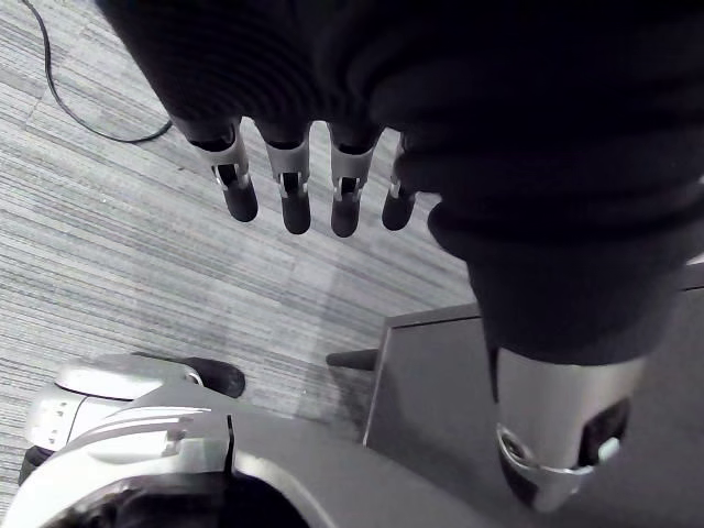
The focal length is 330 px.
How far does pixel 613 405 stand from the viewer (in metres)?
0.067

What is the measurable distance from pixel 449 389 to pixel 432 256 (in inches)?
22.31

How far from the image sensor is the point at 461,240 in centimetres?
6.1

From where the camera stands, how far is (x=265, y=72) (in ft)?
0.218

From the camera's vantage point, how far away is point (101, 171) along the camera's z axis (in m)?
0.564

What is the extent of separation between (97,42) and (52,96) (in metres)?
0.131

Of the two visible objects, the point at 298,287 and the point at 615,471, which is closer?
the point at 615,471

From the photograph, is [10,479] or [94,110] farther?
[94,110]

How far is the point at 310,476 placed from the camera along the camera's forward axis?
0.311ft

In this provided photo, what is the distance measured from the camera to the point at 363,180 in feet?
0.542

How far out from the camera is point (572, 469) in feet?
0.263

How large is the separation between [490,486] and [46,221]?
69.8 cm

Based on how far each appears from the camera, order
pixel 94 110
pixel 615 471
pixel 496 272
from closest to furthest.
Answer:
1. pixel 496 272
2. pixel 615 471
3. pixel 94 110

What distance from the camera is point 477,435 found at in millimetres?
289

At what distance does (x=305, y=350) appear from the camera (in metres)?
0.682

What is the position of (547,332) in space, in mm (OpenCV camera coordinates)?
(34, 11, 61)

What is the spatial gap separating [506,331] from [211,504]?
9.4 centimetres

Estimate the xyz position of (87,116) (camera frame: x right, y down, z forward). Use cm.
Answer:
(-46.9, -27.1, 56.4)

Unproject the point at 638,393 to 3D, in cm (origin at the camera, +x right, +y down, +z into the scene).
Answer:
(16.6, 7.1, 19.8)

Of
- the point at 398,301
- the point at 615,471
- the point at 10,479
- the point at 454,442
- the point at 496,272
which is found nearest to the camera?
the point at 496,272

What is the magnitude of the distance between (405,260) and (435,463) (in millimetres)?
554

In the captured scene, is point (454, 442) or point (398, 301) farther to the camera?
point (398, 301)

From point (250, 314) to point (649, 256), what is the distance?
655 mm
